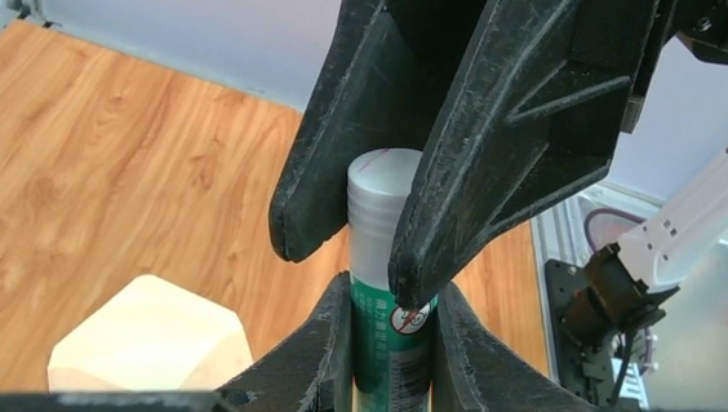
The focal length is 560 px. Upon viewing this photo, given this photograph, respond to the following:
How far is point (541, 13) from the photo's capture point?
9.3 cm

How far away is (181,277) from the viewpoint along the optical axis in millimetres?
556

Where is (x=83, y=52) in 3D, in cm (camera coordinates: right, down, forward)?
(-34.6, -18.9, 71.7)

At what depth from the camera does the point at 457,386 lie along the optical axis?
8.0cm

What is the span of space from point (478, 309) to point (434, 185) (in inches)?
22.91

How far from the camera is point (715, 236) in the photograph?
0.487 m

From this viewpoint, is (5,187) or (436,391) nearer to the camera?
(436,391)

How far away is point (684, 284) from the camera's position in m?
0.789

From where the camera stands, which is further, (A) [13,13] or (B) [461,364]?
(A) [13,13]

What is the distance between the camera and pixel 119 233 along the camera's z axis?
1.861 feet

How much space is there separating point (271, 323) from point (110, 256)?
0.544 feet

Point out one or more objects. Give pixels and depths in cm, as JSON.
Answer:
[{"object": "green-and-white glue stick", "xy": [390, 346], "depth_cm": 12.3}]

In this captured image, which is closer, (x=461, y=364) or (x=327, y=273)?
(x=461, y=364)

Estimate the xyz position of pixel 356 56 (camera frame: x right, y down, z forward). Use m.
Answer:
(-0.001, -0.027, 0.103)

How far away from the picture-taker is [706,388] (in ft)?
2.196

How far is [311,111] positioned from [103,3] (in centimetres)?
78.9

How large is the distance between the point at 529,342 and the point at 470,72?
601 millimetres

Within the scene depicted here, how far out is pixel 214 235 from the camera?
0.600m
